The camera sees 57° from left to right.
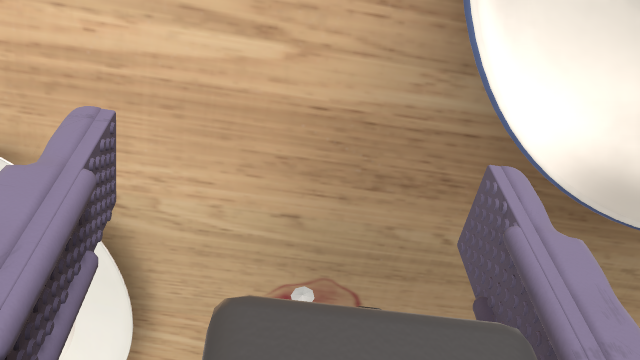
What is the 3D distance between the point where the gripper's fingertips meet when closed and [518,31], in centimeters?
14.7

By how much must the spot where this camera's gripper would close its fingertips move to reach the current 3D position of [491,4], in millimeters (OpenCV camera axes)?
(73, -70, 77)

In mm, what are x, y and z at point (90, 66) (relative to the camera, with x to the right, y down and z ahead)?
(-121, -60, 314)

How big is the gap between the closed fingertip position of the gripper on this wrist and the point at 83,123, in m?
0.055

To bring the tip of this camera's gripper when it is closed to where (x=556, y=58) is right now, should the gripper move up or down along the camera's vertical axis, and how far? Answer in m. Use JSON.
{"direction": "up", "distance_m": 0.056}

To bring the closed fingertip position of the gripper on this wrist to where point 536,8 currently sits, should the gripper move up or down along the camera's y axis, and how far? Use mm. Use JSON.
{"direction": "up", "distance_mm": 76}

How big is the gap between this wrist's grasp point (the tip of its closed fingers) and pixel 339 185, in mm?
202

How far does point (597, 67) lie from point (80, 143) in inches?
9.51

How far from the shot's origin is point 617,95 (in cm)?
28.5

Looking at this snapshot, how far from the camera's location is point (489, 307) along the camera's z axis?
0.143 metres

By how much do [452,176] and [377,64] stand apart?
0.087m

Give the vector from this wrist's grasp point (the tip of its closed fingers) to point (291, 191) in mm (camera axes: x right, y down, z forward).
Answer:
(-12, 6, 202)

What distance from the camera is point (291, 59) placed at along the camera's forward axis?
315 mm

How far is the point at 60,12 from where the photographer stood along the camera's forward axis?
298mm

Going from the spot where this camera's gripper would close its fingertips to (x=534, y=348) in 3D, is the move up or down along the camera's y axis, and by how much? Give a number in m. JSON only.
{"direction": "down", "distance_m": 0.033}

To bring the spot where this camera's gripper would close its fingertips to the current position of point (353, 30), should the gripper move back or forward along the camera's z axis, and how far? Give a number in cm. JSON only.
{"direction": "forward", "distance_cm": 14.9}

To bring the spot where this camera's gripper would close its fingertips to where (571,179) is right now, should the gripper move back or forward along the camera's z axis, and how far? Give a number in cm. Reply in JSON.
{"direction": "forward", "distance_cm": 9.4}

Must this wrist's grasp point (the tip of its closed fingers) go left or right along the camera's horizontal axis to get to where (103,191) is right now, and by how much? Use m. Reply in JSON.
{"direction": "left", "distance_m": 0.046}

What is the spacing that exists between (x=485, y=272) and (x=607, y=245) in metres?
0.285

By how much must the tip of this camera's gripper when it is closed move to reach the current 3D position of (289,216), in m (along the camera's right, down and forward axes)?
(-0.014, 0.022, 0.213)
